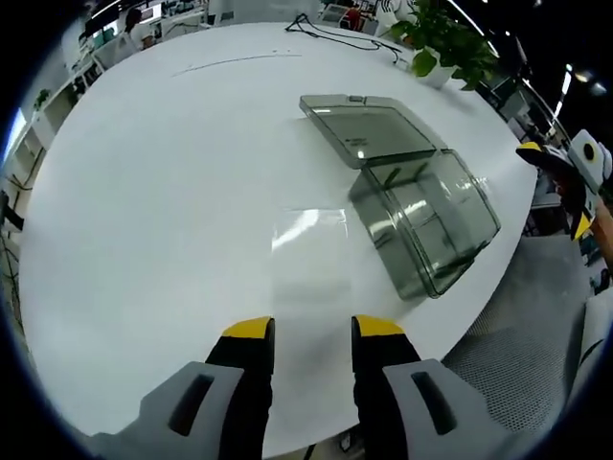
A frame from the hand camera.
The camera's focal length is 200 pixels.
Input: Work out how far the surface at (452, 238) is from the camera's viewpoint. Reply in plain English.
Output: Looks like 0.20m.
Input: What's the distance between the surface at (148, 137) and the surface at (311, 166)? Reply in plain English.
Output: The distance is about 0.22m.
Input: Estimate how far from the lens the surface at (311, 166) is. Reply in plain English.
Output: Around 0.19m.
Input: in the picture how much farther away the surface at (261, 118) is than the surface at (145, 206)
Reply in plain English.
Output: About 0.07m.
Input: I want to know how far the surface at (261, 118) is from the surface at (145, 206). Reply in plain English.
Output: My estimate is 0.16m.
